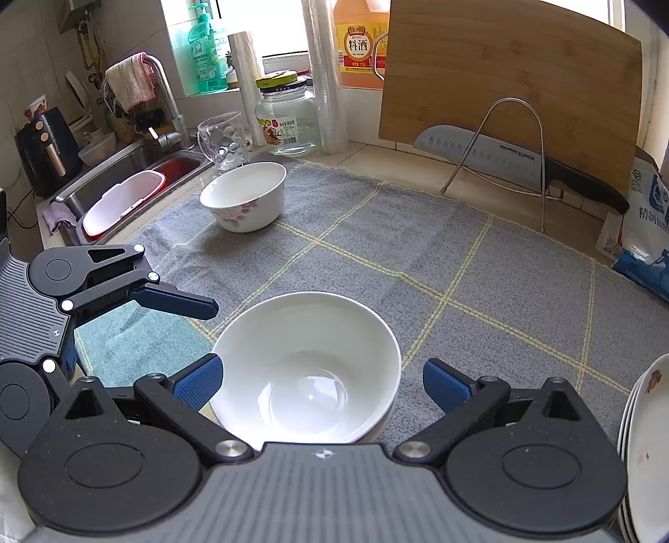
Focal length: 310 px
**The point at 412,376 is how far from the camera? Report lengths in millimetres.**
225

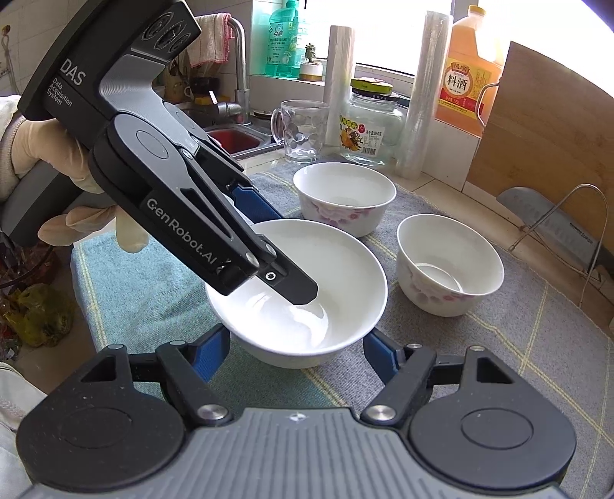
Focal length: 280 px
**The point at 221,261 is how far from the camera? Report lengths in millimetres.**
101

